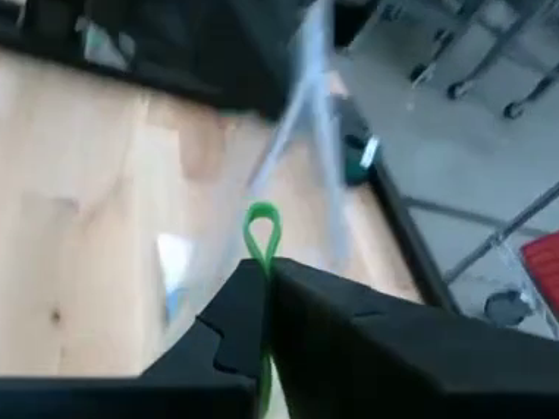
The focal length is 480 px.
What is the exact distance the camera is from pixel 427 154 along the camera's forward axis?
2.476 m

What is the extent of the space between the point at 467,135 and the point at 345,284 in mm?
3050

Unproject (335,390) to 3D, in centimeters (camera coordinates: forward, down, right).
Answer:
(6.6, 2.4, 0.7)

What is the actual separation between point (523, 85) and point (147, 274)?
13.371 feet

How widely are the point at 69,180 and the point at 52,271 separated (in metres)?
0.085

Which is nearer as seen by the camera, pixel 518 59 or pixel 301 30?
pixel 301 30

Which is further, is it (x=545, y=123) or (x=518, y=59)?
(x=545, y=123)

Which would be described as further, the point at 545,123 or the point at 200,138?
the point at 545,123

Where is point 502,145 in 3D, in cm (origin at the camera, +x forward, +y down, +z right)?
(306.1, -39.0, 133.4)

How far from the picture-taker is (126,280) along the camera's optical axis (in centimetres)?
31.4

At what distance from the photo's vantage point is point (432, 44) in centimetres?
374.7

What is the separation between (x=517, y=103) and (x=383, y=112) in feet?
4.720

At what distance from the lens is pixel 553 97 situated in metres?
4.130

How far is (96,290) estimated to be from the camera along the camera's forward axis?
29.8 centimetres

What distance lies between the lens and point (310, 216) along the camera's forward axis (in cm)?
46.5

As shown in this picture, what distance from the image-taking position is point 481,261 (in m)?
1.436

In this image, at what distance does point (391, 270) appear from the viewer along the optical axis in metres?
0.468
